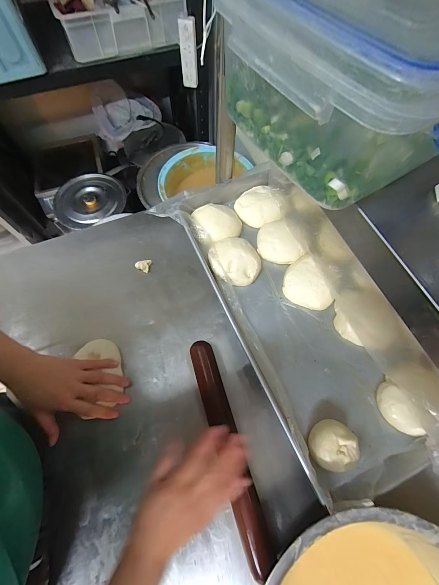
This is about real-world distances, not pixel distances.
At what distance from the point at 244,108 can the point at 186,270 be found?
1.108 ft

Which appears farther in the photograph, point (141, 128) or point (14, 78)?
point (141, 128)

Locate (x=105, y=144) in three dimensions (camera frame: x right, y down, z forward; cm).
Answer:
(-68.8, -89.1, 156.7)

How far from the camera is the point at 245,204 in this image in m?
0.583

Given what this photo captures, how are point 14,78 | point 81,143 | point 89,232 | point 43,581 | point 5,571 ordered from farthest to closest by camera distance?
point 81,143 → point 14,78 → point 89,232 → point 43,581 → point 5,571

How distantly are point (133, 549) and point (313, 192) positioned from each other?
41.7 centimetres

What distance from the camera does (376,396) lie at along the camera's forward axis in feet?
1.465

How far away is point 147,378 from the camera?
1.526 feet

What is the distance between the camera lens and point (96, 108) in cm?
148.6

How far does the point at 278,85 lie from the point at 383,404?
477 mm

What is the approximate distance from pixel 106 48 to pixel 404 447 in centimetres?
142.5

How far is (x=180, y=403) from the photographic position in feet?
1.462

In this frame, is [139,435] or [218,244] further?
[218,244]

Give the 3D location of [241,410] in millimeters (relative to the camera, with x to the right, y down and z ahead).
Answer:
(37, 202, 449)

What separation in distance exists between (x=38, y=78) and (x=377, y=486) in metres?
1.447

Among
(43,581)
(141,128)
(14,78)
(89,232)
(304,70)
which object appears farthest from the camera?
(141,128)

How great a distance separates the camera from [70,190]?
4.052 ft

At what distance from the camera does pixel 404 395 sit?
43.3 centimetres

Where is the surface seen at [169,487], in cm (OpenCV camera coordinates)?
(-5.8, 22.8, 30.5)

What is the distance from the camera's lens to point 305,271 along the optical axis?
513 millimetres

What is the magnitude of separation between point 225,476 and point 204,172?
1088 mm

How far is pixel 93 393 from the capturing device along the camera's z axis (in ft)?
1.343

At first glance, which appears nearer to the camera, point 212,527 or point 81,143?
point 212,527
